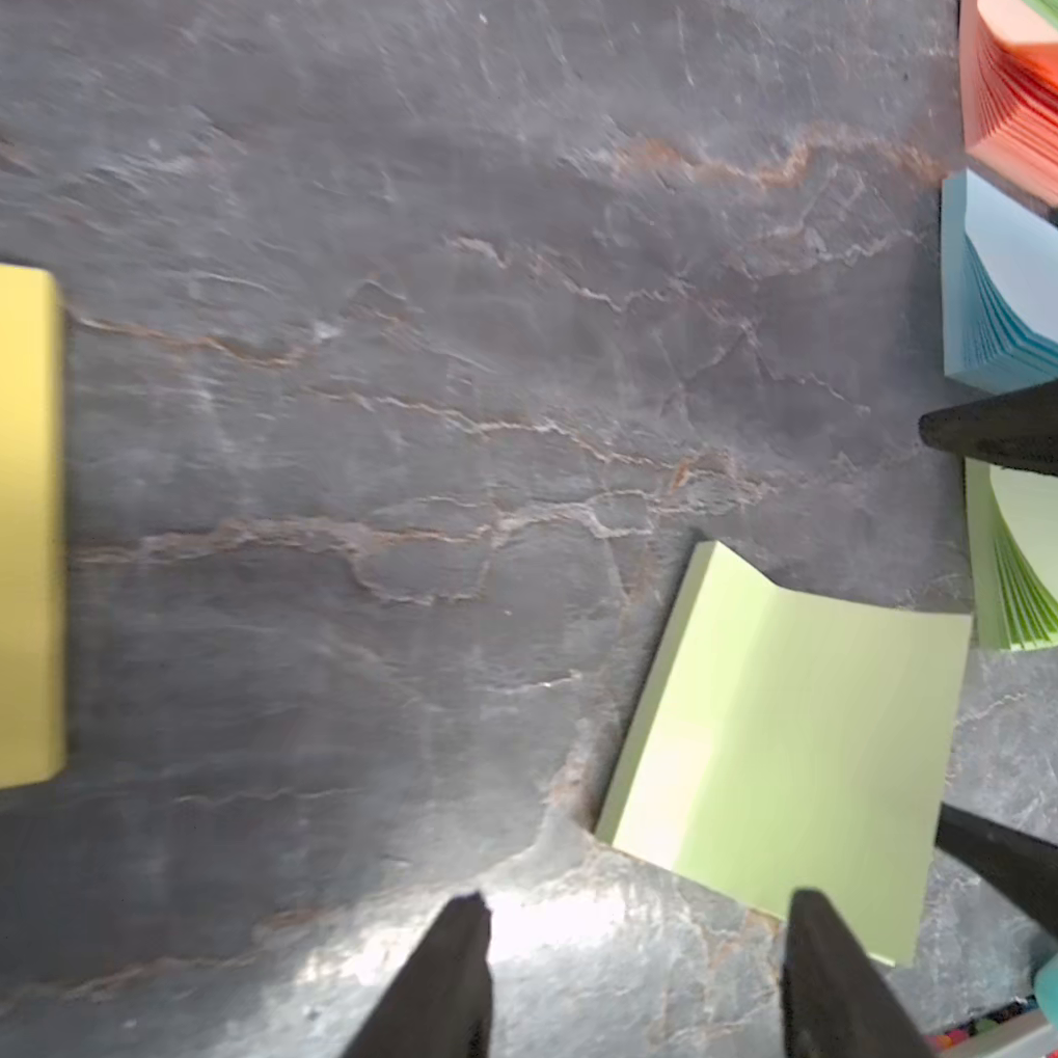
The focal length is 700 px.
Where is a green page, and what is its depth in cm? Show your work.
Position in the image: (789, 737)
Edges: (751, 906), (840, 600)
Size in the image = √((840 − 751)² + (906 − 600)²) = 319 px
Real size ≈ 7.5 cm
Depth = focal length × real size / size in the image = 700 × 7.5 / 319 = 16.5 cm
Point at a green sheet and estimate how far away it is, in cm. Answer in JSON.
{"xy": [1052, 590], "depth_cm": 24.6}
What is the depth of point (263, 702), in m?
0.134
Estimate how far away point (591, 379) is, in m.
0.181
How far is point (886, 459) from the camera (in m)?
0.243
